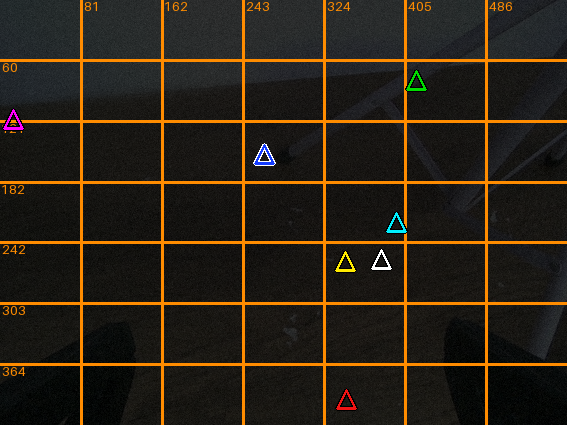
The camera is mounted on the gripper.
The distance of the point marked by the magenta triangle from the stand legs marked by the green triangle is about 511 mm.
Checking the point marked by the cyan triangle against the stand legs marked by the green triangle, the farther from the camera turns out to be the point marked by the cyan triangle.
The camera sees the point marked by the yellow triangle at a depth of 370 mm.
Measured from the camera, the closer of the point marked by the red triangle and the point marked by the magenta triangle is the point marked by the red triangle.
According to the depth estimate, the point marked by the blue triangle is 447 mm from the camera.
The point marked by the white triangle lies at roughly 373 mm from the camera.
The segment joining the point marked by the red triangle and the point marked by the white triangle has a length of 143 mm.
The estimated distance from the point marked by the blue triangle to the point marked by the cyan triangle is 184 mm.
